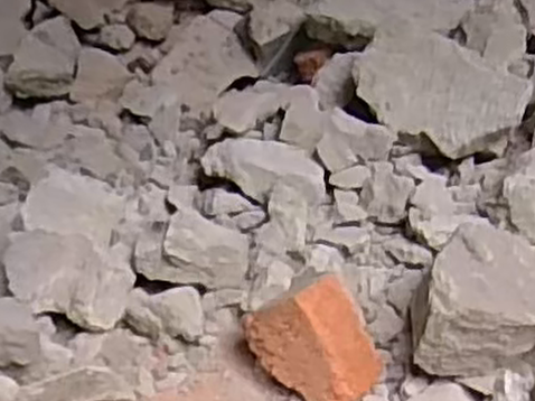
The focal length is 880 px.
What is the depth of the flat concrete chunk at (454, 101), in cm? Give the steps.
Endpoints: (360, 54), (513, 130)
Physical size ~ 17.6 cm
Apparent size = sqrt((513 - 360)**2 + (130 - 54)**2) = 171 px
Distance = focal length * physical size / apparent size = 880 * 17.6 / 171 = 90.6 cm
